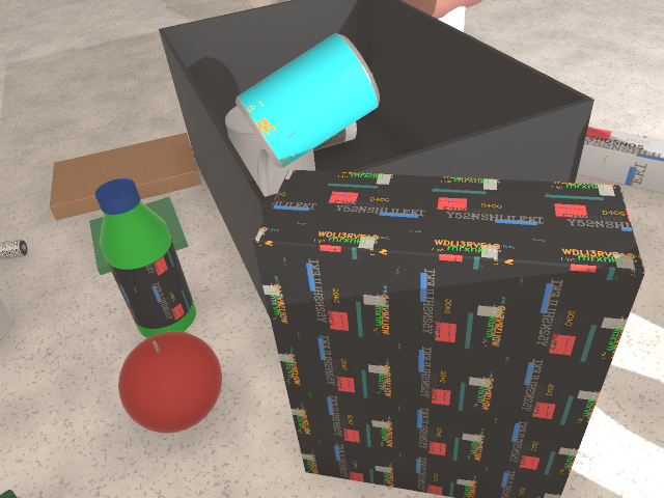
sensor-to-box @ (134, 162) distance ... 0.70m.
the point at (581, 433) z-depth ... 0.29m.
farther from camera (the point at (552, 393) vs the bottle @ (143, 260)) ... The bottle @ (143, 260).
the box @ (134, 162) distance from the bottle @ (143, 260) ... 0.30m.
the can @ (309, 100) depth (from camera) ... 0.46m.
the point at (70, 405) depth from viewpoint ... 0.45m.
